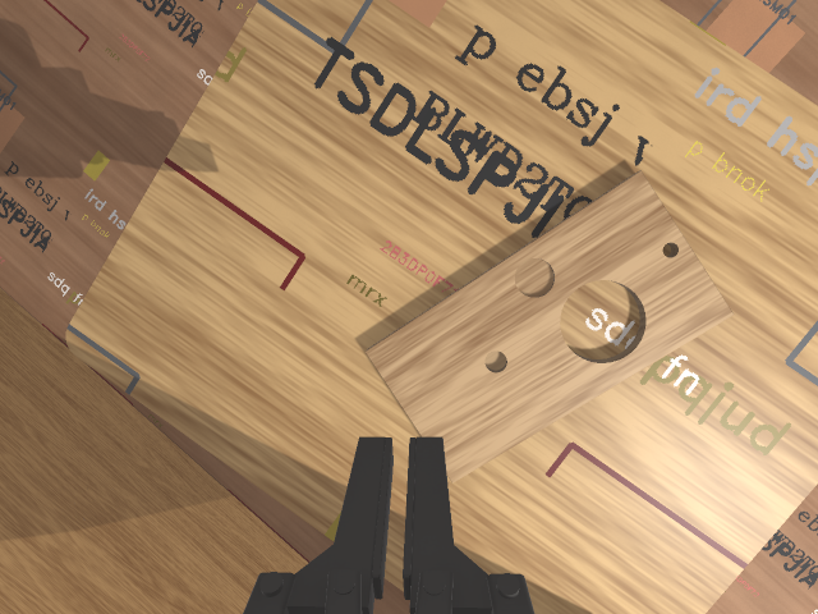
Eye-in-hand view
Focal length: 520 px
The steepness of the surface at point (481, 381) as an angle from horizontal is 0 deg.
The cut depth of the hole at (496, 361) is 0.6 centimeters.
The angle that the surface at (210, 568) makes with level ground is 90 deg.
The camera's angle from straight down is 9 deg.
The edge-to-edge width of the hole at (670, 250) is 0.8 centimeters.
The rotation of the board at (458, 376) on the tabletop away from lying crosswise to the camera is 34 deg.
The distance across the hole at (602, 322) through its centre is 4.4 centimeters.
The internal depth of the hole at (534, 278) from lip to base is 0.3 centimeters.
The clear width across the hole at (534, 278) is 2.1 centimeters.
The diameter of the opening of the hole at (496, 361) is 1.2 centimeters.
